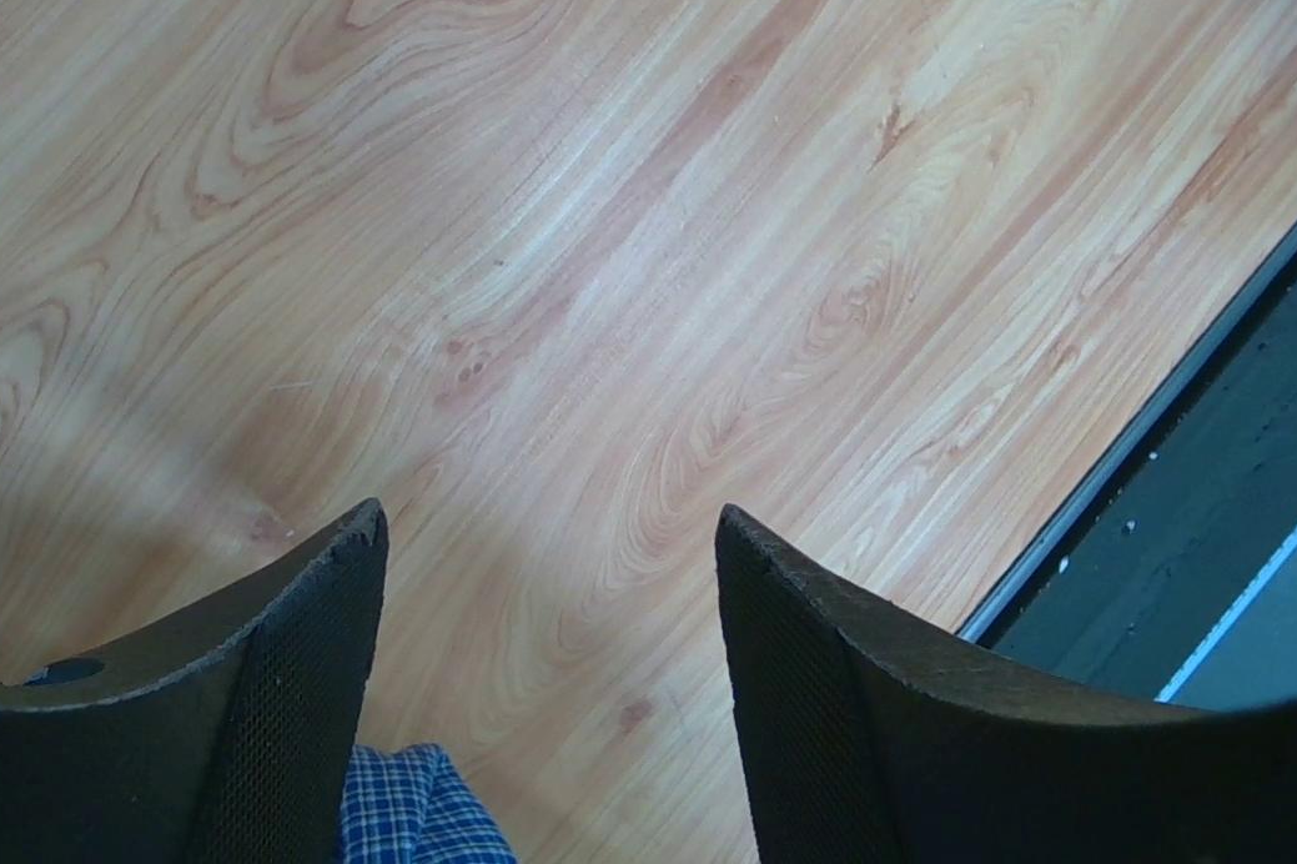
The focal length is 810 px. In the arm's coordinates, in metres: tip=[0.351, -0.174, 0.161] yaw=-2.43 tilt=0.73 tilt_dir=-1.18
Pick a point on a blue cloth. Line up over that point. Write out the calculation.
Blue cloth: pixel (417, 818)
Going straight down, the gripper lands at: (439, 396)
Offset right in the image: about -0.021 m
Offset up in the image: about -0.094 m
Image right, in the arm's axes = (cos(yaw), sin(yaw)) = (cos(-2.43), sin(-2.43)) = (-0.757, -0.653)
Image up, in the arm's axes = (-sin(yaw), cos(yaw)) = (0.653, -0.757)
Move = offset right * image right + offset up * image up = -0.021 * (-0.757, -0.653) + (-0.094) * (0.653, -0.757) = (-0.045, 0.085) m
New position = tip + move = (0.351, -0.174) + (-0.045, 0.085) = (0.306, -0.089) m
Length of the move = sqrt((-0.045)^2 + 0.085^2) = 0.096 m
Lined up to begin with (within 0.02 m)? 0.096 >= 0.02, so no
